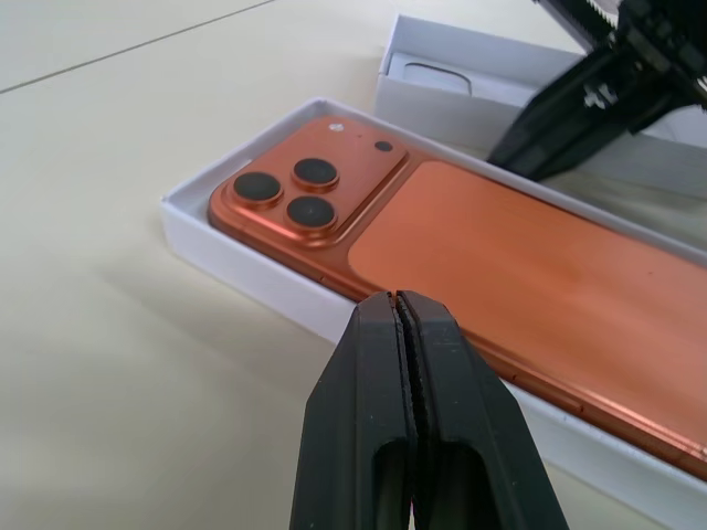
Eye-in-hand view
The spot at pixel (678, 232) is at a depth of 0.192 metres.
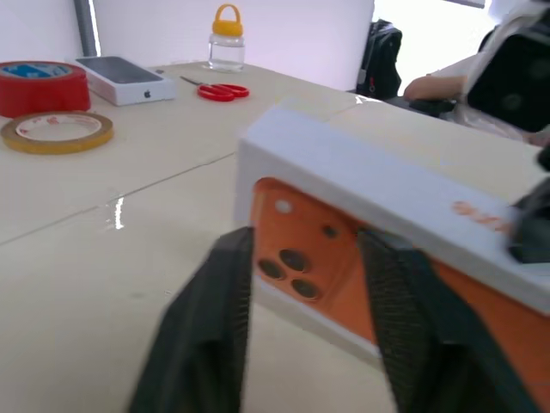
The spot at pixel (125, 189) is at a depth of 0.297 metres.
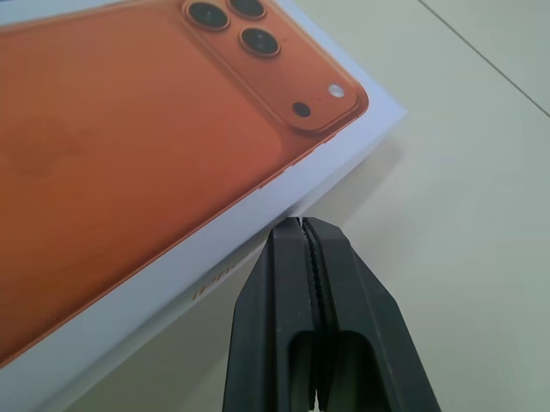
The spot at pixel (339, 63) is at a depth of 0.128 metres.
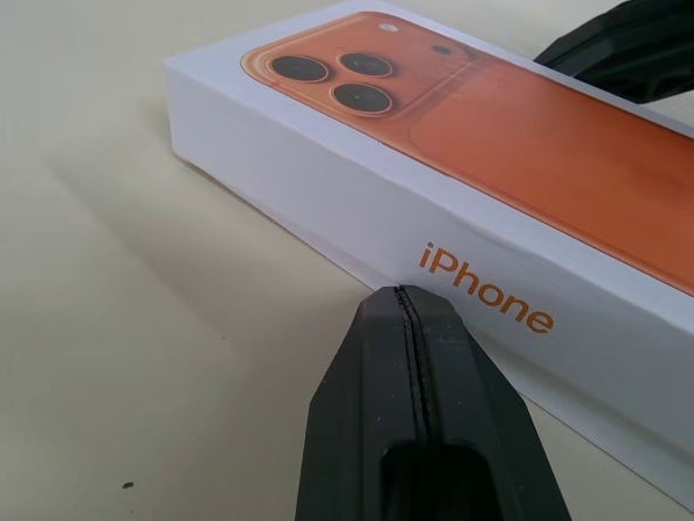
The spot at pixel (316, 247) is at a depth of 0.114 metres.
